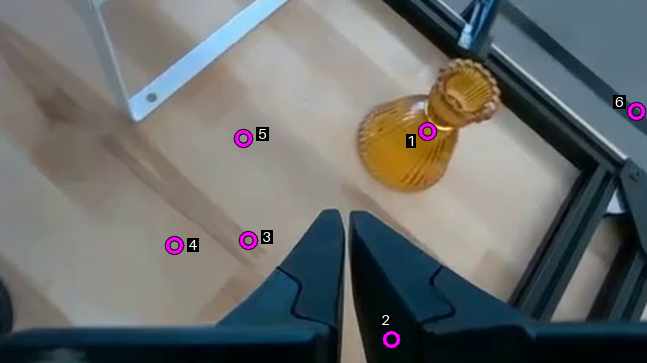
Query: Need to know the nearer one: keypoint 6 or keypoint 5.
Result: Keypoint 5
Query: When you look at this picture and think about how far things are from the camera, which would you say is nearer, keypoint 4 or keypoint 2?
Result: Keypoint 2
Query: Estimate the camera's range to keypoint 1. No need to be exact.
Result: 287 millimeters
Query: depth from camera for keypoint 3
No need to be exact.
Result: 286 millimeters
